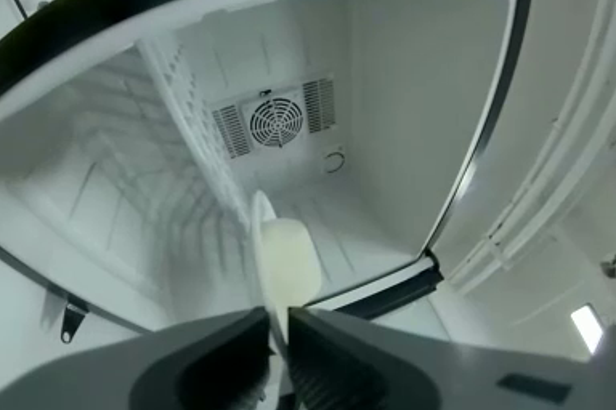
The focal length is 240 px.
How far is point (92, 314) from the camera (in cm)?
22.2
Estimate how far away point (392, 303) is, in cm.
33.0
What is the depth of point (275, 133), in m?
0.360
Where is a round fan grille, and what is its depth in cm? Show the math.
Location: (276, 120)
Endpoints: (251, 122), (302, 122)
Size in the image = 302 - 251 = 51 px
Physical size ≈ 7.7 cm
Distance = focal length × physical size / size in the image = 240 × 7.7 / 51 = 36.2 cm
